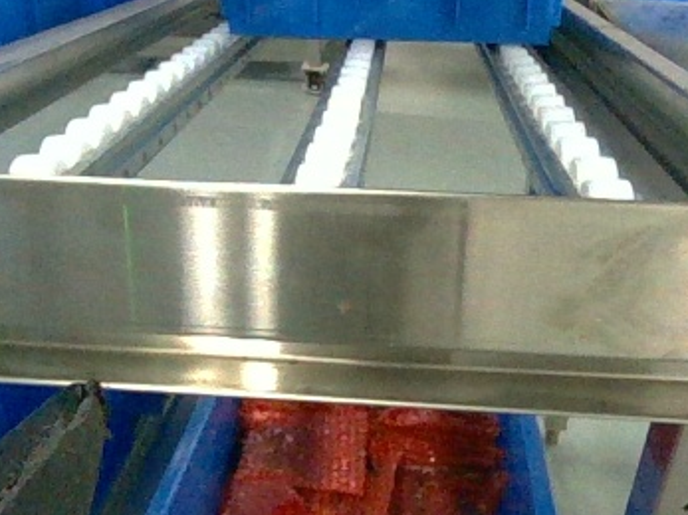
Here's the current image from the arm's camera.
(1) How far does the point at (363,335) lie from the point of view of this shot? Reply in plain English.
Solution: 337 millimeters from the camera.
(2) How far from the camera would you say the point at (542,36) is? Reply in plain English.
Solution: About 759 millimeters.
(3) What is the Euclidean distance between the point at (363,335) and the point at (649,502)? Reply in plain English.
Solution: About 359 millimeters apart.
(4) At what distance from the camera does the point at (441,387) appear? Reply in plain English.
Solution: Roughly 346 millimeters.
(5) How far from the camera would you say the point at (649,502) is? Reply in plain English.
Solution: About 585 millimeters from the camera.
